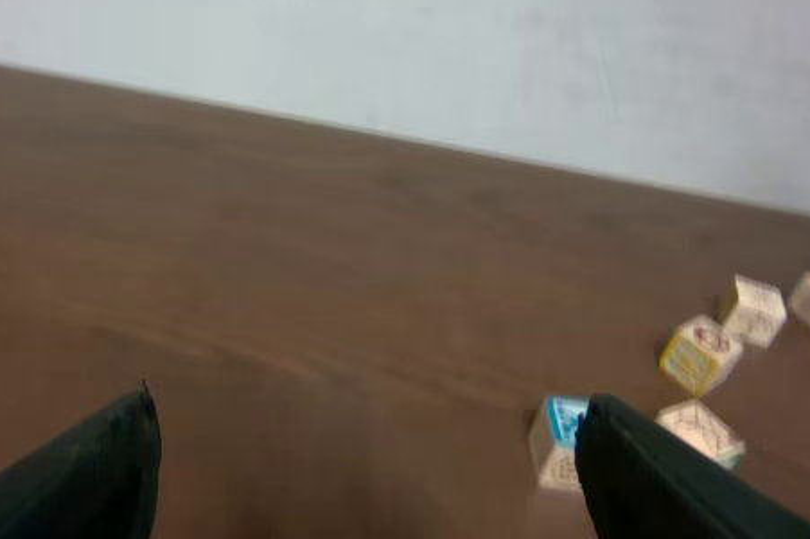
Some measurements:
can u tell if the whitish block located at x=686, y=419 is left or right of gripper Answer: right
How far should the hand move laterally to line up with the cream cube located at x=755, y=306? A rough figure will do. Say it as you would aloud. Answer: ten inches right
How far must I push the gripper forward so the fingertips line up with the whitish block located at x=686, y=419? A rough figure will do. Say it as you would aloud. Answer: six inches
